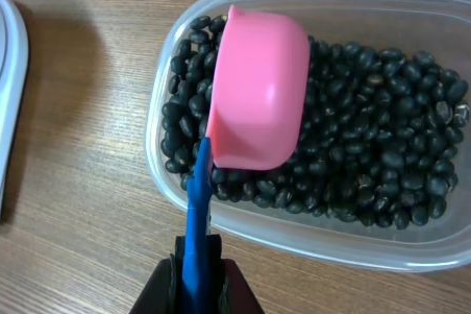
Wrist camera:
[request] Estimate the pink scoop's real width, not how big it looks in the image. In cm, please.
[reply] 3.8 centimeters.
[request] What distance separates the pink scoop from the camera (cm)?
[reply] 13.3 centimeters.
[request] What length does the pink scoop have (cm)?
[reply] 6.5 centimeters.
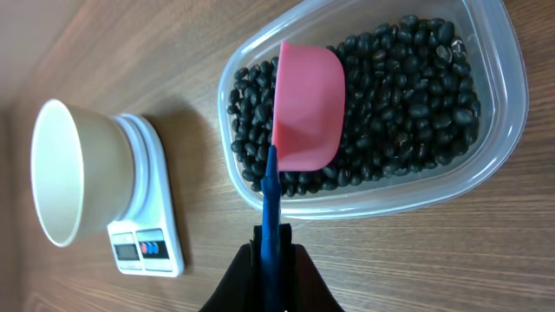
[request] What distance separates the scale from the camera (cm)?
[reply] 36.1 centimeters.
